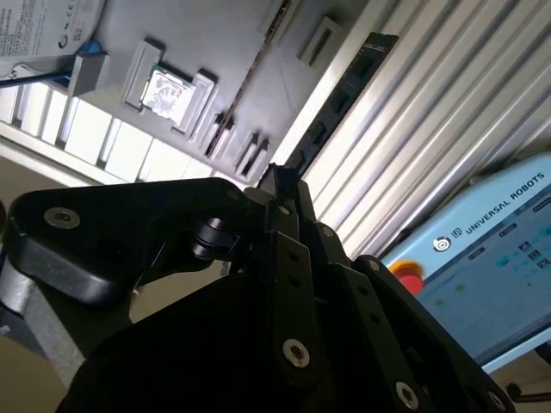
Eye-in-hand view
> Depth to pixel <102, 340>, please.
2.5 inches
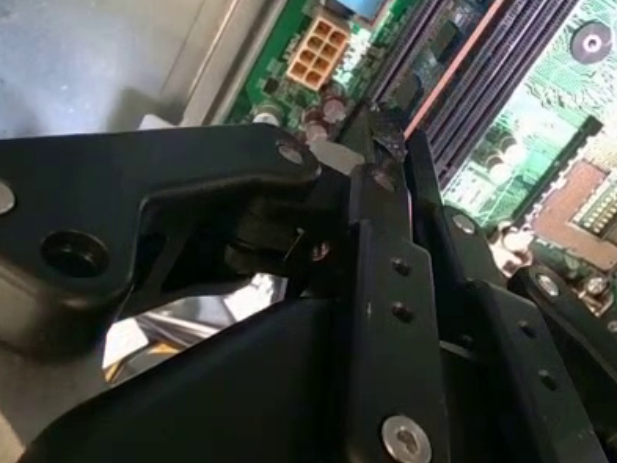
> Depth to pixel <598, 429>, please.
3.8 inches
